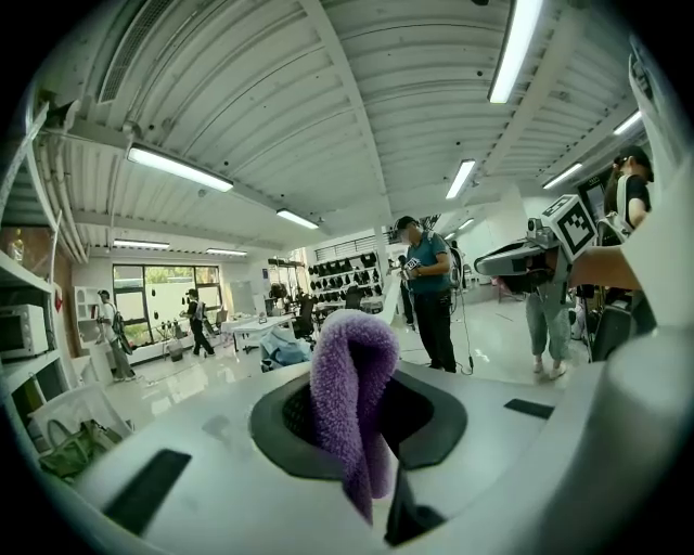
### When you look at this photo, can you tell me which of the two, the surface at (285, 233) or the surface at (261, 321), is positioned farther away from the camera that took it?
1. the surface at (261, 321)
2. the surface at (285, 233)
2. the surface at (285, 233)

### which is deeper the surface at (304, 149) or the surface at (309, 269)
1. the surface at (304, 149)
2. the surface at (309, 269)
2. the surface at (309, 269)

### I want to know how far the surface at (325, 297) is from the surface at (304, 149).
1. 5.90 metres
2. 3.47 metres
2. 3.47 metres

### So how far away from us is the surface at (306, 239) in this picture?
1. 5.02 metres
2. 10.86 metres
1. 5.02 metres

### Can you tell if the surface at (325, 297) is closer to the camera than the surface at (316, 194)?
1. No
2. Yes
1. No

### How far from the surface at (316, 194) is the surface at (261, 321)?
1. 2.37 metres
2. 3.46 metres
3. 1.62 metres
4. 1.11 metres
1. 2.37 metres

